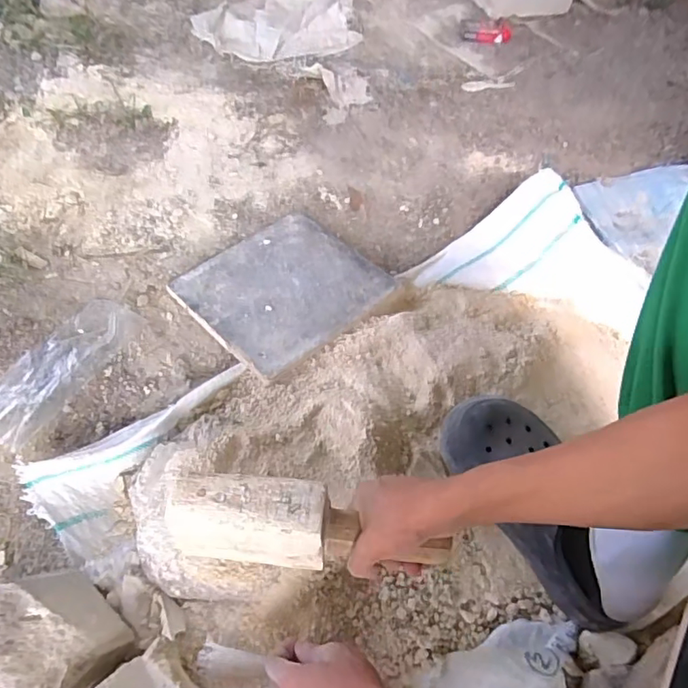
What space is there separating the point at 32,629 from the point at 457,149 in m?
0.947

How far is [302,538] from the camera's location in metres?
0.452

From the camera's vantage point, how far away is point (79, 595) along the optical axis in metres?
0.515

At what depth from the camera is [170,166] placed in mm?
938

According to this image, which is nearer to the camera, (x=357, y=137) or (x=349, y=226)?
(x=349, y=226)

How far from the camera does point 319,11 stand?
1148mm

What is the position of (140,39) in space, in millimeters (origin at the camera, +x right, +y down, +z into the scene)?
(-413, -613, 1121)

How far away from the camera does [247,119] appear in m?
1.008

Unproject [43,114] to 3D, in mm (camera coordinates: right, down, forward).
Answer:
(-531, -403, 965)

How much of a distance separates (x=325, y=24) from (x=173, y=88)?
1.134 ft

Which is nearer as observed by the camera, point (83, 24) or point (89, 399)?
point (89, 399)

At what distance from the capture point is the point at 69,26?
111.9 centimetres

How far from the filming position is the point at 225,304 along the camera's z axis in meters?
0.758

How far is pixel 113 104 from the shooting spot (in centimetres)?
100.6

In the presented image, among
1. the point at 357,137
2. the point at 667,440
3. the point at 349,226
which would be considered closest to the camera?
the point at 667,440

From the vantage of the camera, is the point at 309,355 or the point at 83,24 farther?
the point at 83,24

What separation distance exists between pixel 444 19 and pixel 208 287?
0.912m

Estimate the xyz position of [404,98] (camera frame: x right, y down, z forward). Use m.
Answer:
(0.115, -0.474, 1.084)

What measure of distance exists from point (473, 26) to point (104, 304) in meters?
1.023

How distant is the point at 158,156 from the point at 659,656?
96.8cm

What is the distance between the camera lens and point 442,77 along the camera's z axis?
113.2 centimetres

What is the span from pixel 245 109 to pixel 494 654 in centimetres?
94.8

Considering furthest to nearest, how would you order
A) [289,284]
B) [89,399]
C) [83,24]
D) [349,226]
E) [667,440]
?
[83,24], [349,226], [289,284], [89,399], [667,440]
